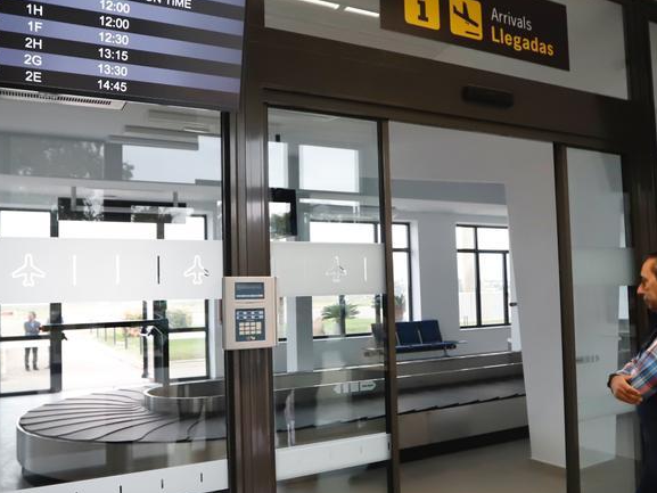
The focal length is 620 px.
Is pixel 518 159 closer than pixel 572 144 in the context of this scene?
No

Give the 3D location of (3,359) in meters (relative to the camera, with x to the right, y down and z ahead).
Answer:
(-1.03, 0.36, 2.03)

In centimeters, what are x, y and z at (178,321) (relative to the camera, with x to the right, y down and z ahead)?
(-55, 28, 233)

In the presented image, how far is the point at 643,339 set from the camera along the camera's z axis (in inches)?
140

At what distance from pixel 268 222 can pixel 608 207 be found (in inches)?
87.3

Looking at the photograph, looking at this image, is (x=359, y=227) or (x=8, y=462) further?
(x=359, y=227)

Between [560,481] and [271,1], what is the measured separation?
4.57 metres

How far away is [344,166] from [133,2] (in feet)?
3.52

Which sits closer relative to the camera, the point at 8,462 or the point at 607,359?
the point at 8,462

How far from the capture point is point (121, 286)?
224 centimetres

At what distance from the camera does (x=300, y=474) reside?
253 cm

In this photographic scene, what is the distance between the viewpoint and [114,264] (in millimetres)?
2223

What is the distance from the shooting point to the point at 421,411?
6107mm

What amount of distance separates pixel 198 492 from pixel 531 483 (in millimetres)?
3818

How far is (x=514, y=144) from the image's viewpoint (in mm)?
5724

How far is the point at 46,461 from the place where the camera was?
7.22 ft

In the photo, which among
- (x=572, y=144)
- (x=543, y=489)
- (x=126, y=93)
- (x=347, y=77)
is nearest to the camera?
(x=126, y=93)

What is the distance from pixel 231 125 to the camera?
2.46m

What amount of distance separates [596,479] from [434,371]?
4.42 meters

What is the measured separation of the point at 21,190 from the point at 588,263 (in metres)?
2.85

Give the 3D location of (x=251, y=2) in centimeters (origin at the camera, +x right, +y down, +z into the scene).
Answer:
(-31, -98, 255)

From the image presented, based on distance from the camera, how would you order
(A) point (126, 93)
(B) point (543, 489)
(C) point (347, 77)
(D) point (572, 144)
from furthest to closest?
1. (B) point (543, 489)
2. (D) point (572, 144)
3. (C) point (347, 77)
4. (A) point (126, 93)

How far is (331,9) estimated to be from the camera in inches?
109
